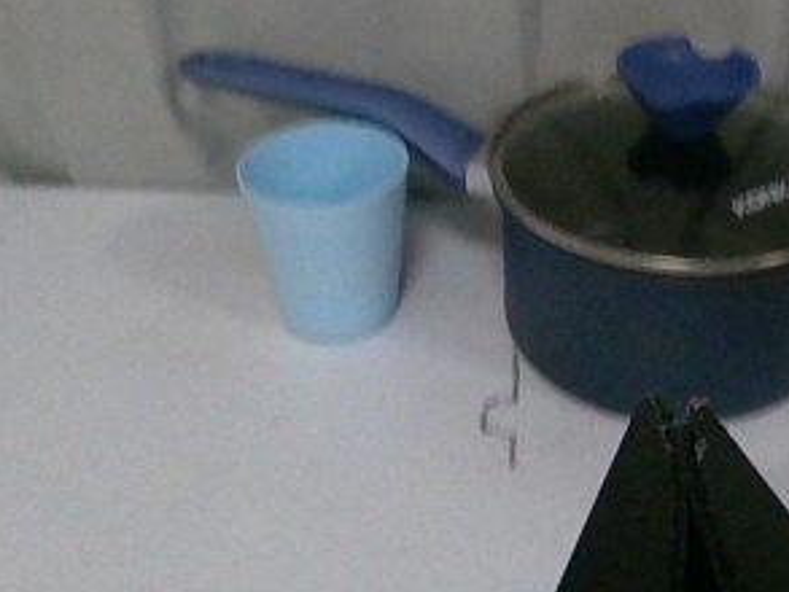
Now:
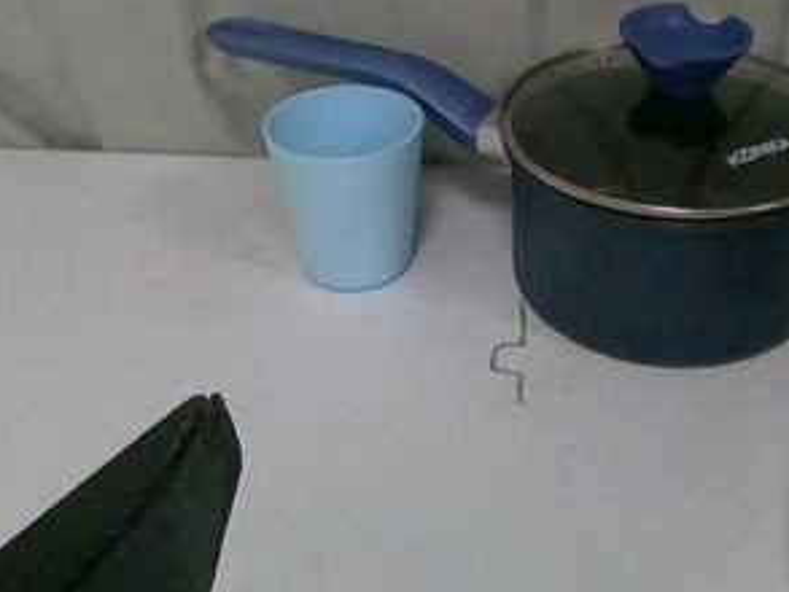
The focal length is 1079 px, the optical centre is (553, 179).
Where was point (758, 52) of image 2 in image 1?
[764, 84]
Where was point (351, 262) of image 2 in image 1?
[331, 311]
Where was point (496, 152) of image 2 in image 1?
[486, 195]
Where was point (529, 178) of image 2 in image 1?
[520, 229]
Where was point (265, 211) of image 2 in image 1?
[243, 252]
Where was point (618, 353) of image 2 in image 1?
[617, 411]
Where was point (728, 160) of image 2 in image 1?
[733, 207]
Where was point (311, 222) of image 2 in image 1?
[288, 270]
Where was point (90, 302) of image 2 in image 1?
[54, 355]
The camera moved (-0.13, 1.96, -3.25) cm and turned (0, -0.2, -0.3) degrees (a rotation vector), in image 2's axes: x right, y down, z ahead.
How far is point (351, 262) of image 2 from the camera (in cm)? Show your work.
In image 1: (331, 311)
Lens distortion: small
Corrected for the turn = (331, 311) rotated by (0, 0.2, 0.3) degrees = (334, 310)
Shift in y = 310 - 262 = 48 px
Pixels from centre = 310 - 179 = 131 px
Depth = (focal length · move down - pixels from centre · move ahead) / shift = (1079 · 1.96 - 131 · (-3.25)) / 48 = (2114.84 - (-425.75)) / 48 = 2540.59 / 48 = 52.9 cm
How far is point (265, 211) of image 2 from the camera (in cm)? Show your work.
In image 1: (243, 252)
Lens distortion: small
Corrected for the turn = (243, 252) rotated by (0, 0.2, 0.3) degrees = (247, 250)
Shift in y = 250 - 211 = 39 px
Pixels from centre = 250 - 179 = 71 px
Depth = (focal length · move down - pixels from centre · move ahead) / shift = (1079 · 1.96 - 71 · (-3.25)) / 39 = (2114.84 - (-230.75)) / 39 = 2345.59 / 39 = 60.1 cm
